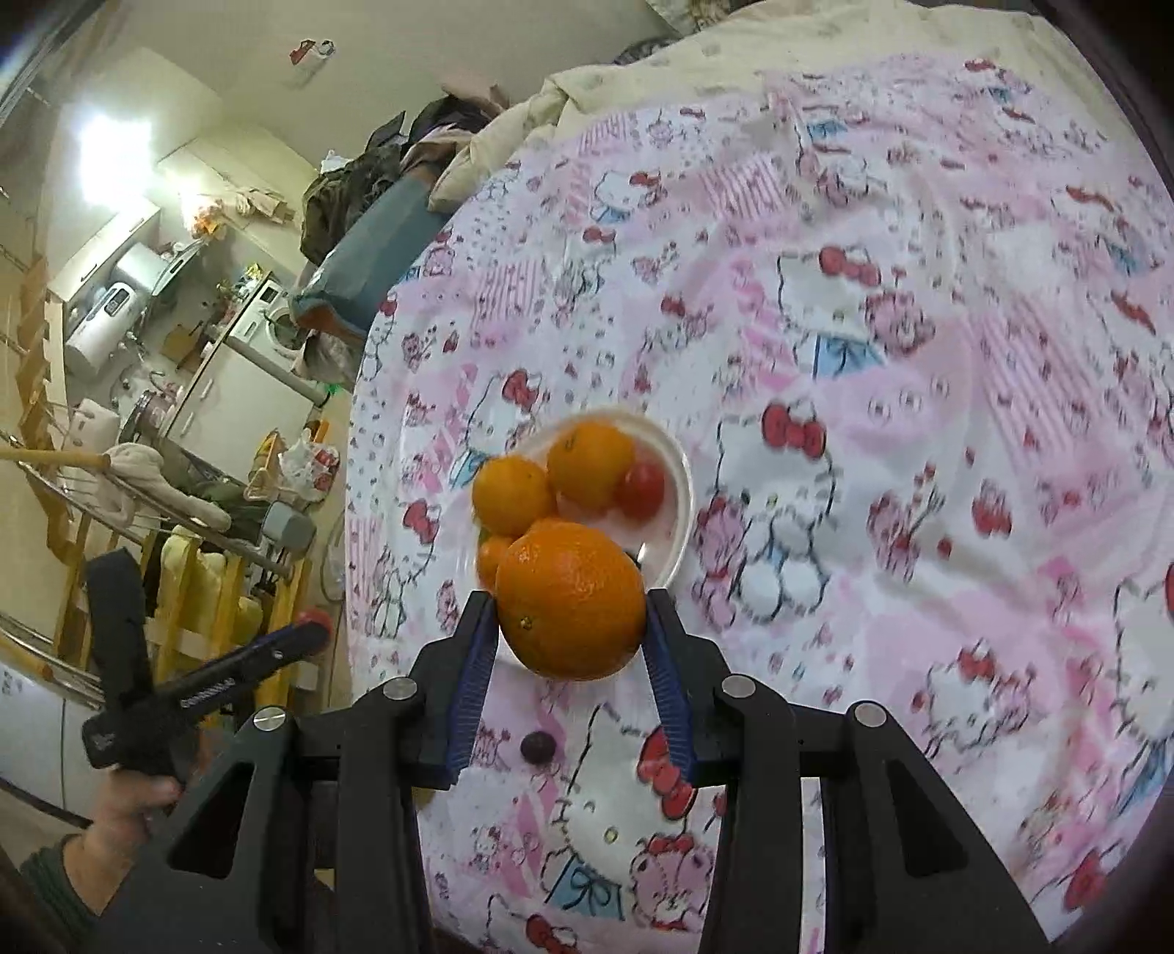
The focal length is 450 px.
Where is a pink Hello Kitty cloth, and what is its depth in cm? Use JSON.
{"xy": [886, 289], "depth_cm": 24.2}
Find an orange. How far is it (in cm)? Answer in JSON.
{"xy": [569, 588], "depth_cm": 10.9}
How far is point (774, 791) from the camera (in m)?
0.050
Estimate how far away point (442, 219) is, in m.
0.756
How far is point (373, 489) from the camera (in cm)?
52.3
